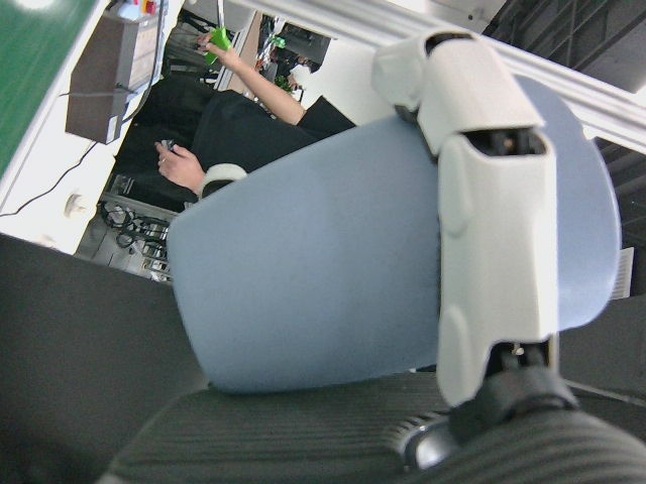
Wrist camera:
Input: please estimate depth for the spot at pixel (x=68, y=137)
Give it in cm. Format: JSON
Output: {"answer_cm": 91.2}
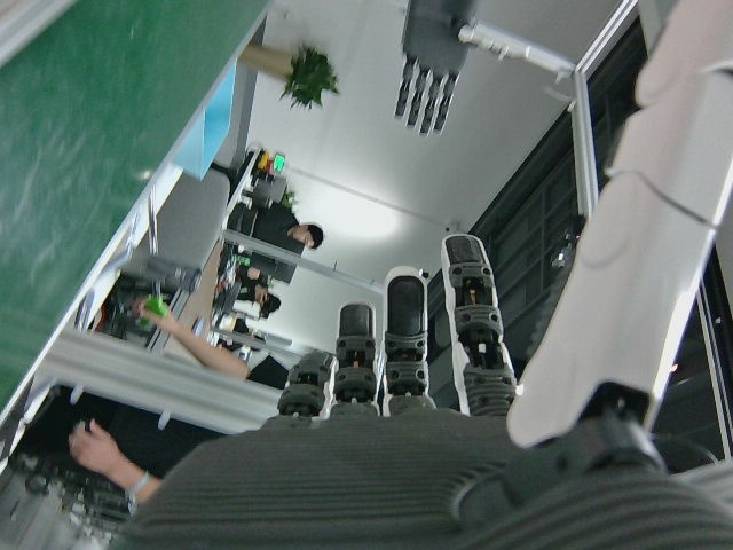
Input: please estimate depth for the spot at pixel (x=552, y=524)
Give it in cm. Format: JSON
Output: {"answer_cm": 6.6}
